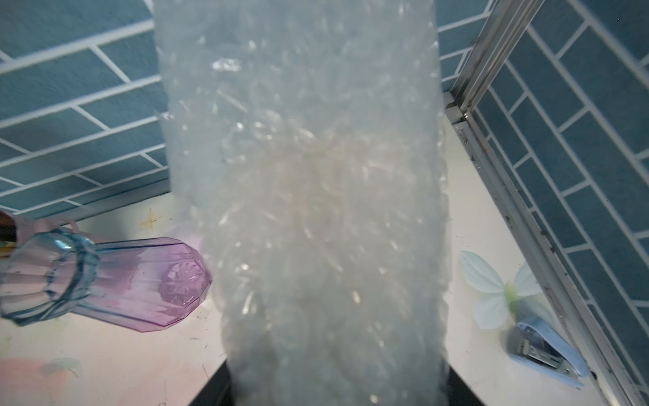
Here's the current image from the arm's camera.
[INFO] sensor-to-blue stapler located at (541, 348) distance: 0.234m
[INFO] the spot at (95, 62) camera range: 0.207m
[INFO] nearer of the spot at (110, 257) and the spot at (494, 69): the spot at (110, 257)
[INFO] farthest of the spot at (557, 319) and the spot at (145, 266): the spot at (557, 319)
